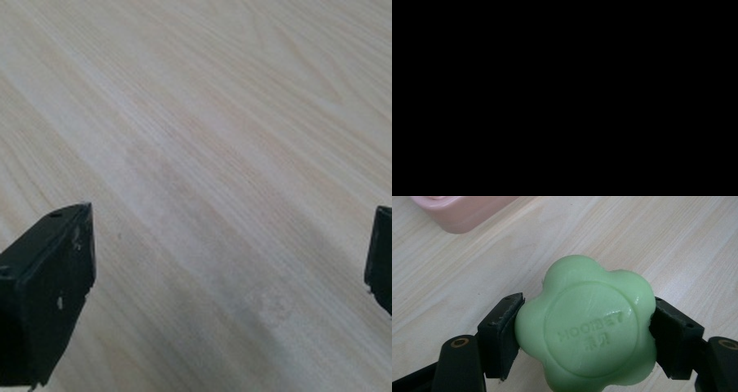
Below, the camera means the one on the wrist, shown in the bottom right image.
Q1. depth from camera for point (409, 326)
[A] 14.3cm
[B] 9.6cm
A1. [A]

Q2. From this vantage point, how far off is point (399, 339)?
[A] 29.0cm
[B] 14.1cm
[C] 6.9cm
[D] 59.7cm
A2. [B]

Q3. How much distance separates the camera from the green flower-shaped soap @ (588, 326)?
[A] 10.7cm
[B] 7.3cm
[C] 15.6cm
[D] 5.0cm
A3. [B]

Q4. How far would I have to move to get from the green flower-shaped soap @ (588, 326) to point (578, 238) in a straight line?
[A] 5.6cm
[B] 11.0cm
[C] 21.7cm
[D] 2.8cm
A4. [B]

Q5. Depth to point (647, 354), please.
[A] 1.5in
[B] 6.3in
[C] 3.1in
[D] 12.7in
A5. [C]

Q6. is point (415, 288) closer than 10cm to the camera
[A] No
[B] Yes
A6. [A]

